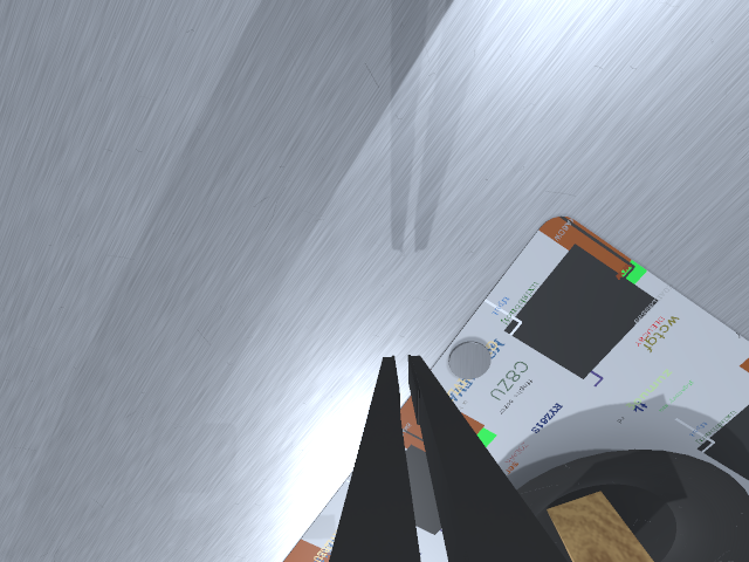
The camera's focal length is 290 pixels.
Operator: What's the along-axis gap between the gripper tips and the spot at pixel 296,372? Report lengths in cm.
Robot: 3.7 centimetres
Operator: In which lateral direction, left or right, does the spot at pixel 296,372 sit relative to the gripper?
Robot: left
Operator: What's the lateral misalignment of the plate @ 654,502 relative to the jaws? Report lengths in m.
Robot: 0.173 metres to the right
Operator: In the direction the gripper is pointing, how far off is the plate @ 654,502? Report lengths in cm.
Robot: 3.0 centimetres
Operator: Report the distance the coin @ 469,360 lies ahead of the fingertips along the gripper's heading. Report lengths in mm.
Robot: 31 millimetres
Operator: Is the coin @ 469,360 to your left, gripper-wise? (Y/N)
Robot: N
